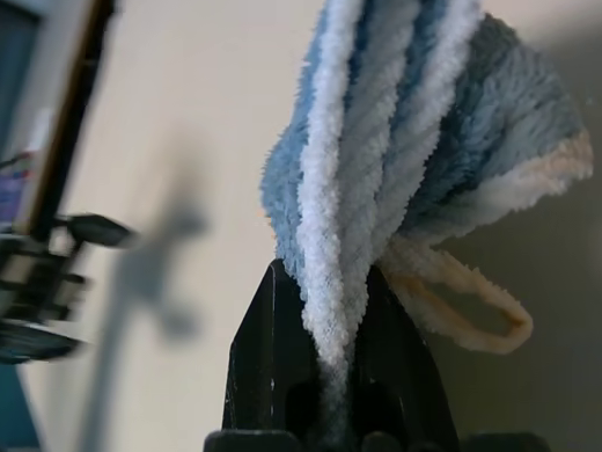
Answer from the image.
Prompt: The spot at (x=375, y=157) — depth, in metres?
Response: Roughly 0.094 metres from the viewpoint.

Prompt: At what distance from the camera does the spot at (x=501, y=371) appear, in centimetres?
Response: Approximately 14.3 centimetres.

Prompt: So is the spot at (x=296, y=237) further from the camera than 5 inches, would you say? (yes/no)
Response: No

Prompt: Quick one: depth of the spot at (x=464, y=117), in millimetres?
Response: It's about 104 millimetres away.

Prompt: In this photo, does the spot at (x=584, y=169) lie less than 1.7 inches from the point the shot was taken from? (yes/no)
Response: No

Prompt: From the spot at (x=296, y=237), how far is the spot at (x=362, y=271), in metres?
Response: Estimated: 0.015 metres.

